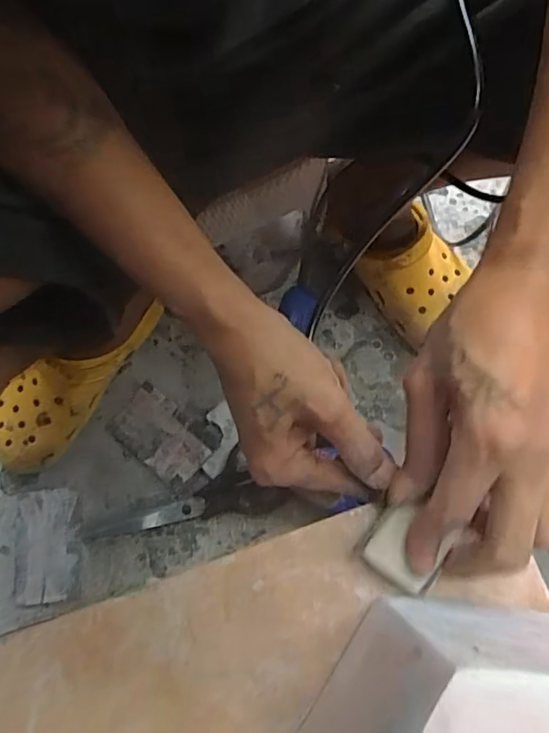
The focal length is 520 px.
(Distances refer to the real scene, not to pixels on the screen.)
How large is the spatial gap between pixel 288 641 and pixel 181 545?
288 millimetres

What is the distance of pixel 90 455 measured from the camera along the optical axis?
1.892 feet

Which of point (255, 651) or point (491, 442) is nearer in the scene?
point (491, 442)

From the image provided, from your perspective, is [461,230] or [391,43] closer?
[391,43]

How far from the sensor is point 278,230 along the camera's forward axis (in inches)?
25.21

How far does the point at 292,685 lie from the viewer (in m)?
0.274

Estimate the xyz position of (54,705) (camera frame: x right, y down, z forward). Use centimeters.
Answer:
(-11.6, 17.9, 27.4)

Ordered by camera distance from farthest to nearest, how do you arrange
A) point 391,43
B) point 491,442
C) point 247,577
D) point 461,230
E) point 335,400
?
point 461,230, point 391,43, point 247,577, point 335,400, point 491,442

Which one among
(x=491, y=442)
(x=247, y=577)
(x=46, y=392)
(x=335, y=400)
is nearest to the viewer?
(x=491, y=442)

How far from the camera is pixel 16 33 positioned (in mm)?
241

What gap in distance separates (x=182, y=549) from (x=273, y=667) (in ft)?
0.939

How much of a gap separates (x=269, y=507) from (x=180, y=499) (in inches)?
3.78

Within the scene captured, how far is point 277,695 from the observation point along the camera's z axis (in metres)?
0.274

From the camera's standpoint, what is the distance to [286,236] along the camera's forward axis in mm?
641

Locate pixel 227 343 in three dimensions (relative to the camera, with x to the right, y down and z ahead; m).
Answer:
(-0.025, -0.012, 0.270)

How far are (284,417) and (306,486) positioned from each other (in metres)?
0.049

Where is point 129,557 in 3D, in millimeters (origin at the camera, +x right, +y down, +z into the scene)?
(-153, 202, 546)

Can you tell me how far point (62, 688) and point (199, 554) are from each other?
27.1cm

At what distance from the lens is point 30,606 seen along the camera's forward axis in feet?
1.744

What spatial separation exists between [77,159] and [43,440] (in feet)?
1.187

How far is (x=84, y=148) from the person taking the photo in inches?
10.10

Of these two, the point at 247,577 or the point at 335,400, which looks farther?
the point at 247,577

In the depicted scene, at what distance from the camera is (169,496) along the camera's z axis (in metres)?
0.550
